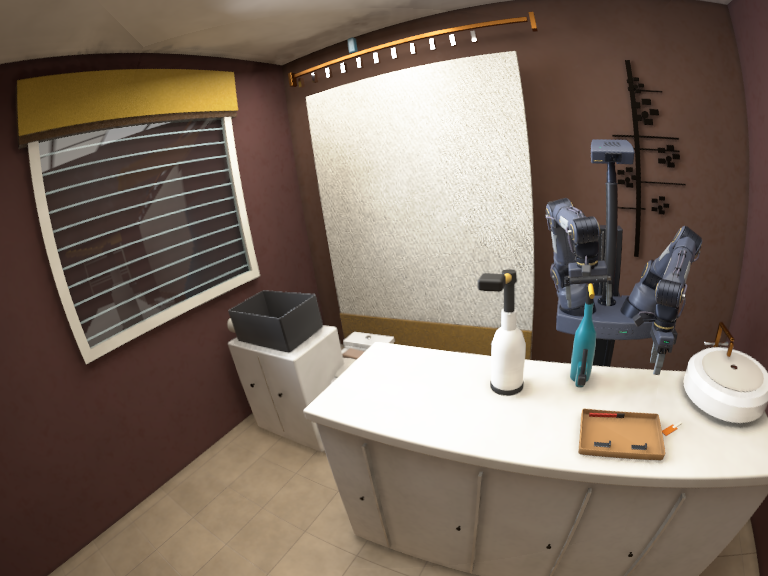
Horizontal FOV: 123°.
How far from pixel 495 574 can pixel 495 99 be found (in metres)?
2.377

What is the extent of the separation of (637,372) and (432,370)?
0.799 metres

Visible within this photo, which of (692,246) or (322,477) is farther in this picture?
(322,477)

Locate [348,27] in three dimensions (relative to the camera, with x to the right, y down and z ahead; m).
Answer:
(-0.244, -1.791, 1.990)

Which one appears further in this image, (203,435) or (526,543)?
(203,435)

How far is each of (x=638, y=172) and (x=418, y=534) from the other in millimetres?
2234

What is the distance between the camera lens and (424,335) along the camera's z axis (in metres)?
2.545

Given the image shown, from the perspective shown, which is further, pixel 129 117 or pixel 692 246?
pixel 129 117

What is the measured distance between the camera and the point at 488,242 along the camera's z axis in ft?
6.891

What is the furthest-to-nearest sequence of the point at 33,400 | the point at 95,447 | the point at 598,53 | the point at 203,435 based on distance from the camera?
the point at 203,435 > the point at 598,53 > the point at 95,447 > the point at 33,400

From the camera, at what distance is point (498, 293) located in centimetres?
218.4

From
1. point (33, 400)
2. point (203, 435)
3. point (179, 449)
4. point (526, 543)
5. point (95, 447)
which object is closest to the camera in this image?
point (526, 543)

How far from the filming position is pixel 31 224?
113.0cm

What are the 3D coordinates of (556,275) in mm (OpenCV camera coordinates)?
(704, -51, 1340)

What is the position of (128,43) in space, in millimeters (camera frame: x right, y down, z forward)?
(-1445, -1383, 1307)

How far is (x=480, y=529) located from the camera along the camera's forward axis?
1.038 m

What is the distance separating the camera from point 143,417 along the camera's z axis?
1.741 m

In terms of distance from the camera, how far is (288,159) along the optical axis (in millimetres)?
2774

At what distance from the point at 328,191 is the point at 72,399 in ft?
7.137

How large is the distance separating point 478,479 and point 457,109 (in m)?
1.884

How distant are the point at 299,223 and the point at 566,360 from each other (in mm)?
2406

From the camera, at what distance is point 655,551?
2.358 feet

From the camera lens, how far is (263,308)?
92.11 inches
